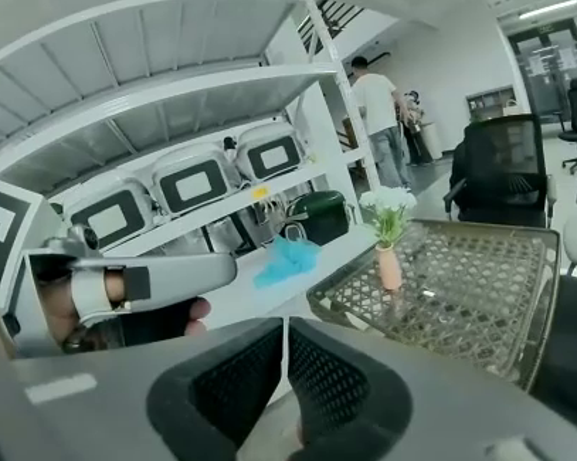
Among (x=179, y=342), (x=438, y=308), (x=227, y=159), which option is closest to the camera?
(x=179, y=342)

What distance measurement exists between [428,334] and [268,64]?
1.71 metres

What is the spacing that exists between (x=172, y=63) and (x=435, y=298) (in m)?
1.61

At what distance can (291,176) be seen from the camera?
30.85 inches

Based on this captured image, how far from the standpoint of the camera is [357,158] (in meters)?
0.94

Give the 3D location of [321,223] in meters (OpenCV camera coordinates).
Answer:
(0.166, -0.036, 1.080)

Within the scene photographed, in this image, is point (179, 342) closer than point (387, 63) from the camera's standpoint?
Yes

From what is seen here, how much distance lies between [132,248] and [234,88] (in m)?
0.72

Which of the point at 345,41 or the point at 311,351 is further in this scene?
the point at 345,41

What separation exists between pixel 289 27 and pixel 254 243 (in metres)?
2.06

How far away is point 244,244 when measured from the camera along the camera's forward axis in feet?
8.94

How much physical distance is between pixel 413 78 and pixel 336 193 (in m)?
4.14

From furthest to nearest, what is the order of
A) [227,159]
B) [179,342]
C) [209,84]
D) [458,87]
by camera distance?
[458,87], [227,159], [209,84], [179,342]

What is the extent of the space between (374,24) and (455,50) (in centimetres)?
154.0

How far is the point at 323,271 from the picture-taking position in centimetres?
87.9

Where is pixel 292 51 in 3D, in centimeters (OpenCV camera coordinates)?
(2.9, -123.5, 120.1)

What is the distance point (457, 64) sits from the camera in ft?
8.25

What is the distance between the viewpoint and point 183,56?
2.997 feet

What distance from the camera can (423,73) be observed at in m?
3.06

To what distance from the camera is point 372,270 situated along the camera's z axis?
2.368 feet

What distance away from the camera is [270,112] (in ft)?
4.33

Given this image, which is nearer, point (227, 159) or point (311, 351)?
point (311, 351)

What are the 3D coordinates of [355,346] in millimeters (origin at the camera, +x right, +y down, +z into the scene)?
(26, 46, 77)
